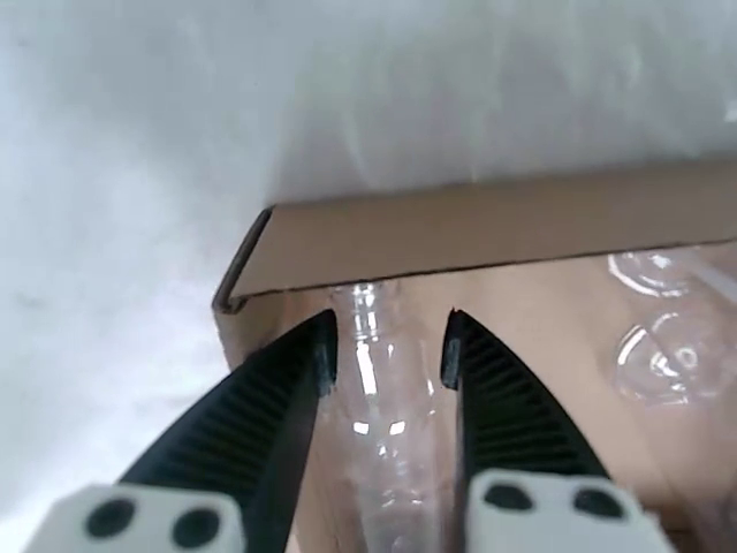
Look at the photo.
| Euclidean point [329, 130]–the held bottle at [375, 396] (meters) | 0.085 |
| the held bottle at [375, 396] depth value (meters) | 0.169 |
| point [219, 411] vs point [33, 366] farther | point [33, 366] |
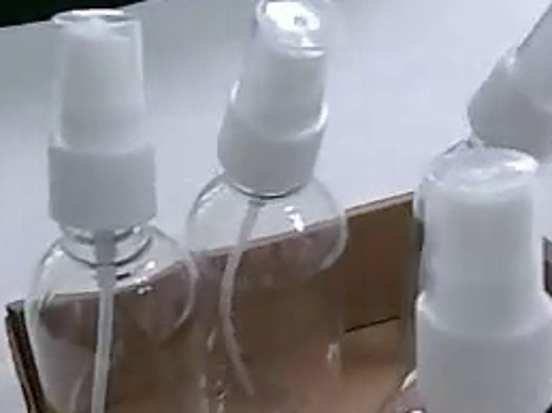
| Euclidean point [267, 380]–point [269, 37] (meters) | 0.115 |
| point [335, 45] depth value (meters) | 0.494 |
| point [267, 380] vs point [58, 156] farther | point [267, 380] |
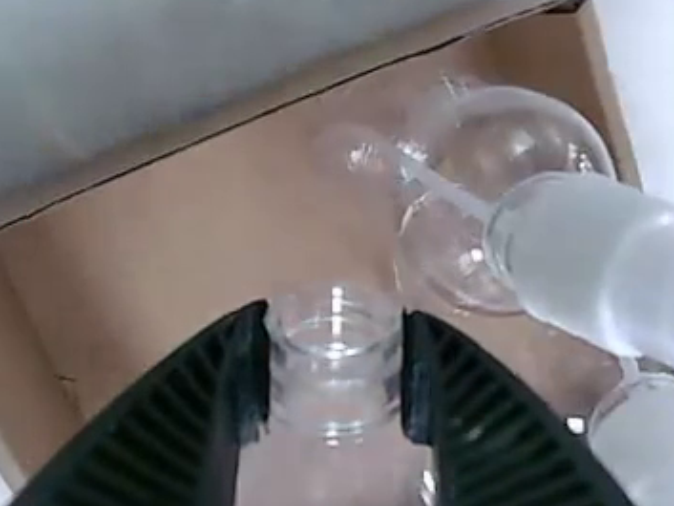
| Euclidean point [421, 71]–point [356, 84] (meters) | 0.018 |
| point [356, 84] depth value (meters) | 0.225 |
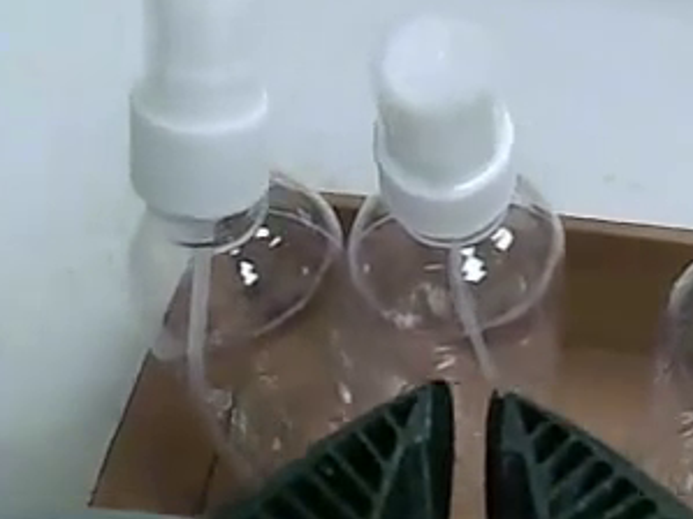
| Euclidean point [304, 478]–the cardboard box at [613, 327] (meters) | 0.181 |
| the cardboard box at [613, 327] depth value (meters) | 0.279 |
